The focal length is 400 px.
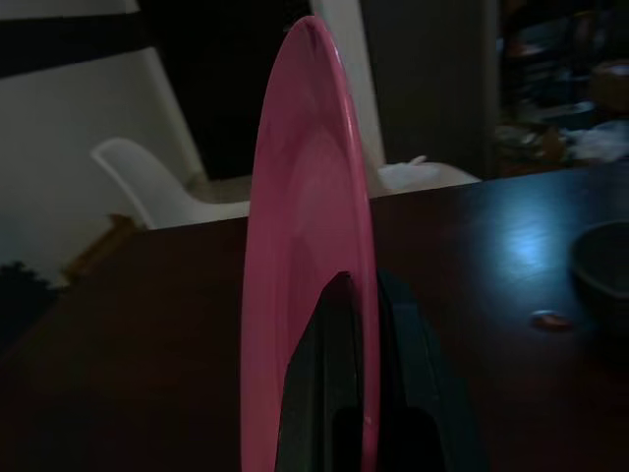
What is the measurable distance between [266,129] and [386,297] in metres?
0.13

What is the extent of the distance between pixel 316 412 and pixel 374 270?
2.7 cm

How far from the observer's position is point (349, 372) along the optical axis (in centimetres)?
7.2

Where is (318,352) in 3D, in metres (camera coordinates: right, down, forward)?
(0.001, 0.023, 0.077)

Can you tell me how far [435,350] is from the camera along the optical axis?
0.07 metres

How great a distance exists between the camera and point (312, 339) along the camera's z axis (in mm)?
80

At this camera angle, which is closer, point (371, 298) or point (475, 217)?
point (371, 298)

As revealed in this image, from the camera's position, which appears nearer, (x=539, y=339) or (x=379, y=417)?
(x=379, y=417)

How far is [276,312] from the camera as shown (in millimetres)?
205

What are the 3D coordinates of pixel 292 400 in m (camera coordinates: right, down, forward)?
(-0.004, 0.030, 0.070)

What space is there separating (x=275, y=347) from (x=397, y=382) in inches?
5.45

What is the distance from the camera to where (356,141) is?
0.08 metres

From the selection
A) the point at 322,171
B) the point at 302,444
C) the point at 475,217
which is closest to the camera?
the point at 302,444

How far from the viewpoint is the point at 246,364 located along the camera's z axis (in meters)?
0.21

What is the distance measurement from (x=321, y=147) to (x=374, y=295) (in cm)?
8.9

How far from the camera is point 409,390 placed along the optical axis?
67 millimetres

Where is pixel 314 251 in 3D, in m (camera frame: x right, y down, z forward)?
(0.000, 0.008, 0.160)

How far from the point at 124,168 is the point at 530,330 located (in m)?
1.06

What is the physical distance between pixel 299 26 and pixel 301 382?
103 mm

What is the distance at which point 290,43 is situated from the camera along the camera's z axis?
13.7cm

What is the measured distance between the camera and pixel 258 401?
0.643 feet

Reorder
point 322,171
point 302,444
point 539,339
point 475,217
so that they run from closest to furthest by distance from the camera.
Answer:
1. point 302,444
2. point 322,171
3. point 539,339
4. point 475,217
